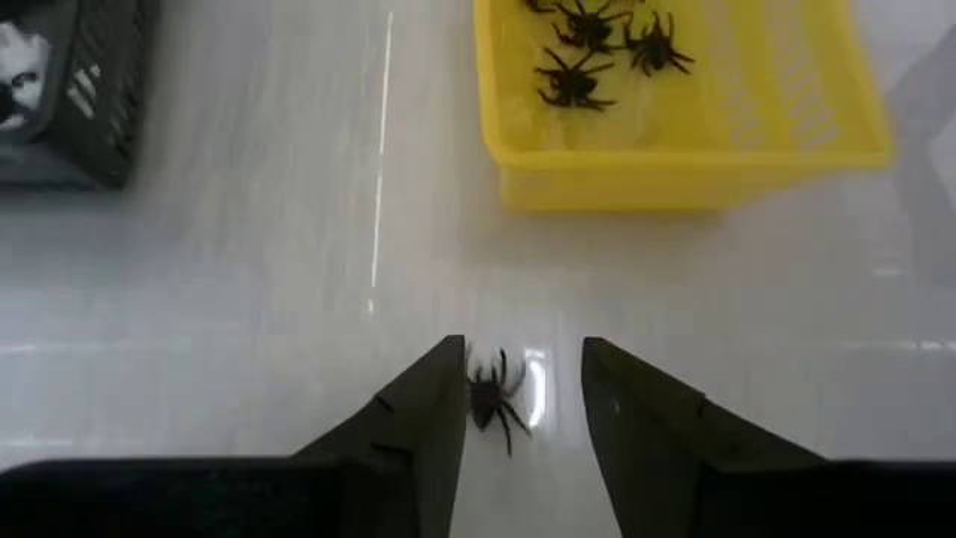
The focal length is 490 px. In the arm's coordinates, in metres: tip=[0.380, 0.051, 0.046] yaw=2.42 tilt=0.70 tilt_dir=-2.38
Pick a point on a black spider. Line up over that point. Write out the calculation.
Black spider: at (489, 393)
Where the gripper would land: (502, 387)
Error right in the picture ≈ -0.004 m
Error up in the picture ≈ -0.003 m
Picture right, in the arm's axes = (cos(yaw), sin(yaw)) = (cos(2.42), sin(2.42)) = (-0.751, 0.661)
Picture up, in the arm's axes = (-sin(yaw), cos(yaw)) = (-0.661, -0.751)
Move = error right * picture right + error up * picture up = -0.004 * (-0.751, 0.661) + (-0.003) * (-0.661, -0.751) = (0.005, 0.000) m
Goal = tip + move = (0.380, 0.051) + (0.005, 0.000) = (0.385, 0.051) m
Length of the move = sqrt(0.005^2 + 0.000^2) = 0.005 m
Lined up already (within 0.02 m)? 0.005 < 0.02, so yes
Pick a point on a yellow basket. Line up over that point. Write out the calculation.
Yellow basket: at (708, 136)
Where the gripper would land: (502, 387)
Error right in the picture ≈ 0.082 m
Error up in the picture ≈ 0.096 m
Picture right, in the arm's axes = (cos(yaw), sin(yaw)) = (cos(2.42), sin(2.42)) = (-0.751, 0.661)
Picture up, in the arm's axes = (-sin(yaw), cos(yaw)) = (-0.661, -0.751)
Move = error right * picture right + error up * picture up = 0.082 * (-0.751, 0.661) + 0.096 * (-0.661, -0.751) = (-0.125, -0.018) m
Goal = tip + move = (0.380, 0.051) + (-0.125, -0.018) = (0.255, 0.033) m
Length of the move = sqrt((-0.125)^2 + (-0.018)^2) = 0.126 m
Lined up already (within 0.02 m)? 0.126 >= 0.02, so no
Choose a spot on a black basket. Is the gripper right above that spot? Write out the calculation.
Black basket: at (67, 151)
Where the gripper would land: (502, 387)
Error right in the picture ≈ -0.121 m
Error up in the picture ≈ 0.055 m
Picture right, in the arm's axes = (cos(yaw), sin(yaw)) = (cos(2.42), sin(2.42)) = (-0.751, 0.661)
Picture up, in the arm's axes = (-sin(yaw), cos(yaw)) = (-0.661, -0.751)
Move = error right * picture right + error up * picture up = -0.121 * (-0.751, 0.661) + 0.055 * (-0.661, -0.751) = (0.055, -0.121) m
Goal = tip + move = (0.380, 0.051) + (0.055, -0.121) = (0.435, -0.070) m
Length of the move = sqrt(0.055^2 + (-0.121)^2) = 0.133 m
Lined up (within 0.02 m)? 0.133 >= 0.02, so no
